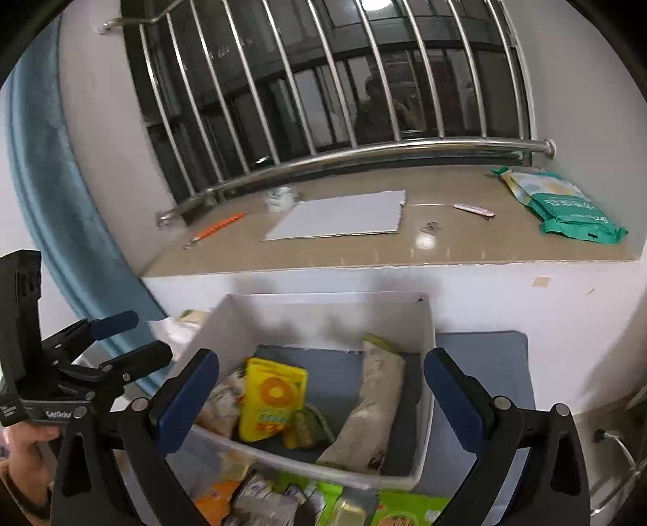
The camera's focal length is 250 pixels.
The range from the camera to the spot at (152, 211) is 0.661m.
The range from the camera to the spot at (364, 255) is 0.357m.
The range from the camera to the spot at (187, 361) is 0.281m.
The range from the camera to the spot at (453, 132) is 0.532m.
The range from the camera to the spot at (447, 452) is 0.204m.
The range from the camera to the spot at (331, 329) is 0.345m.
